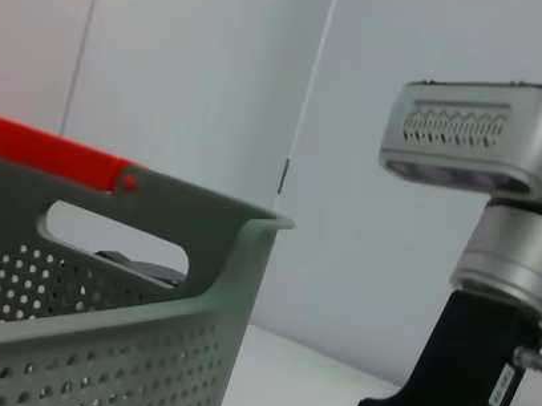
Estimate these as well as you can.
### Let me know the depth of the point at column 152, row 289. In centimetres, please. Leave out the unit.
47.8

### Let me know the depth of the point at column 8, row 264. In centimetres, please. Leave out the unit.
51.4

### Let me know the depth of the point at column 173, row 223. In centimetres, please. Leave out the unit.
47.3

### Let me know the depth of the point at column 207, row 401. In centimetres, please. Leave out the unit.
39.8

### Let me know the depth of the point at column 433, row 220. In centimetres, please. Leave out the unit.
90.2

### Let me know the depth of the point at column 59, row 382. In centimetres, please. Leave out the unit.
27.7

